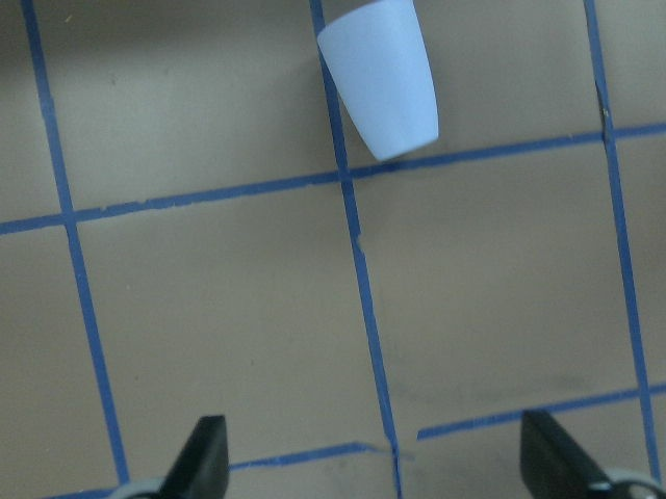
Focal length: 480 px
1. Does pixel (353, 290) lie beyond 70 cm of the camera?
Nope
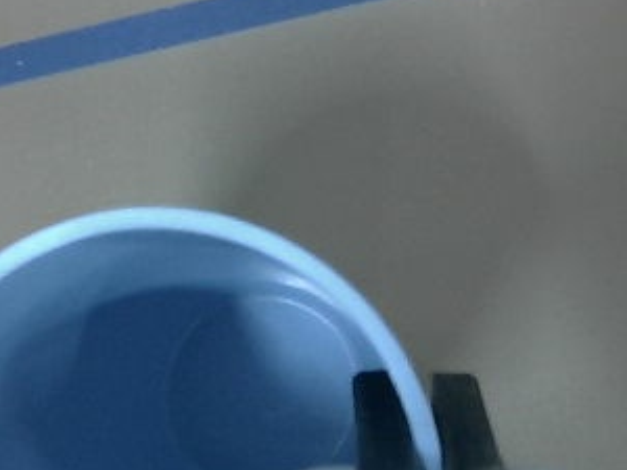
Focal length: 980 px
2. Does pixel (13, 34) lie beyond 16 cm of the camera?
Yep
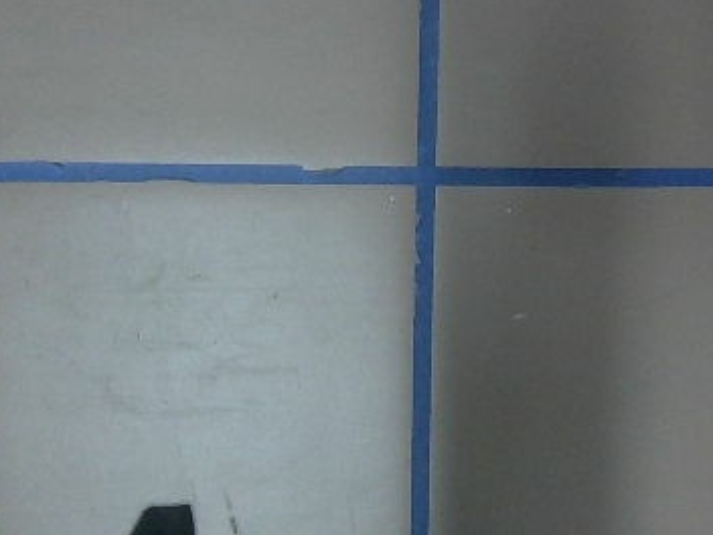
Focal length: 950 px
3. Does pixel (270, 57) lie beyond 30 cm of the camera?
Yep
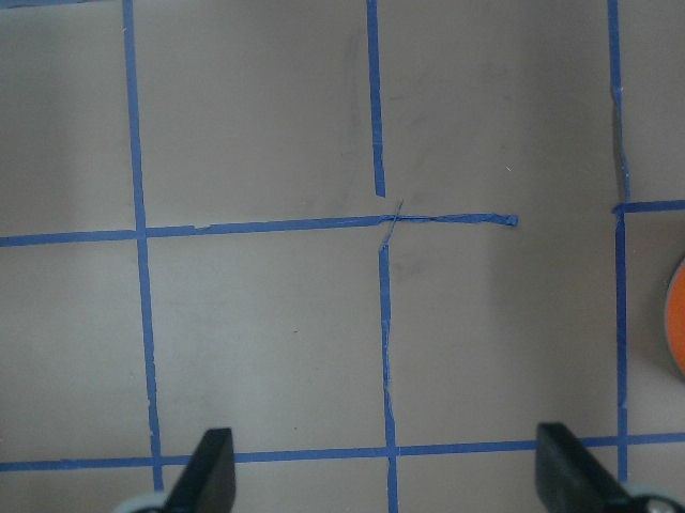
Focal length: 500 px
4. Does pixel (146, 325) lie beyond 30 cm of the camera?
Yep
